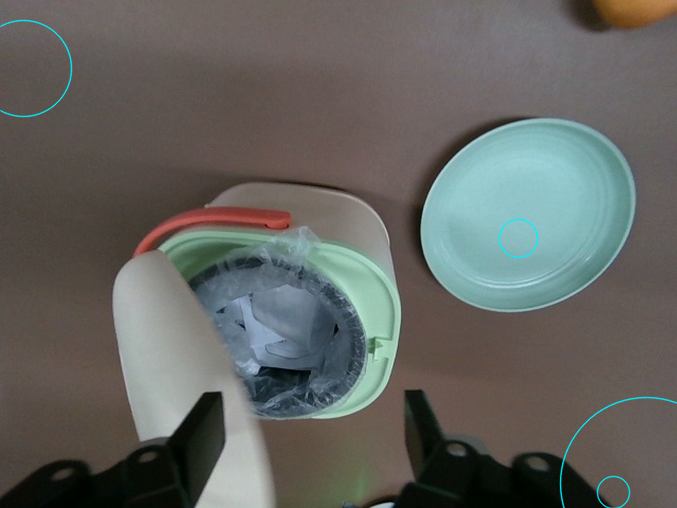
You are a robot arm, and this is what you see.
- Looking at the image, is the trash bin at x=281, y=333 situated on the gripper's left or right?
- Left.
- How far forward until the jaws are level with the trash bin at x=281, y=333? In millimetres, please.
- About 147 millimetres.
